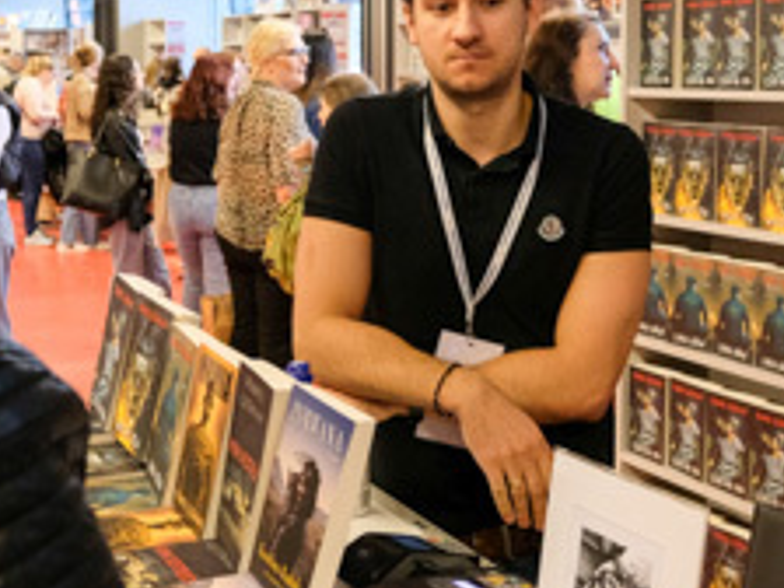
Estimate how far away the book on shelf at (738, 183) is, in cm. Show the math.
Endpoints: (740, 127), (735, 226)
Real size ≈ 27.9 cm
Size in pixels = √((740 − 735)² + (226 − 127)²) = 99 px
Focal length ≈ 1250 px
Depth = focal length × real size / size in pixels = 1250 × 27.9 / 99 = 352.3 cm
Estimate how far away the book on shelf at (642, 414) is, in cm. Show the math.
Endpoints: (645, 365), (645, 459)
Real size ≈ 28.4 cm
Size in pixels = 459 − 365 = 94 px
Depth = focal length × real size / size in pixels = 1250 × 28.4 / 94 = 377.7 cm
